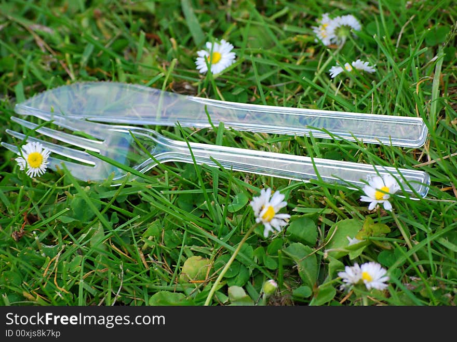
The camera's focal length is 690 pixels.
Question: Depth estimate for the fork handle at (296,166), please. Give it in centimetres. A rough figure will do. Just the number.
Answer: 28

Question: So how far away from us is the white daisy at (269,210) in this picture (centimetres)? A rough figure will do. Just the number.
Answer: 26

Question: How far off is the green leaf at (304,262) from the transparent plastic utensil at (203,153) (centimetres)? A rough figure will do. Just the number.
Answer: 6

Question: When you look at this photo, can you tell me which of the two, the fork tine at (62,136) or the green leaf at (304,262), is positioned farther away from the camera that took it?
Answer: fork tine

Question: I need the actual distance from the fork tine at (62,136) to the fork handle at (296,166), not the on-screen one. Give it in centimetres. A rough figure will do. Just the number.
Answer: 11

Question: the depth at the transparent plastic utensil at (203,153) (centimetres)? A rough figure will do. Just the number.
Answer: 29

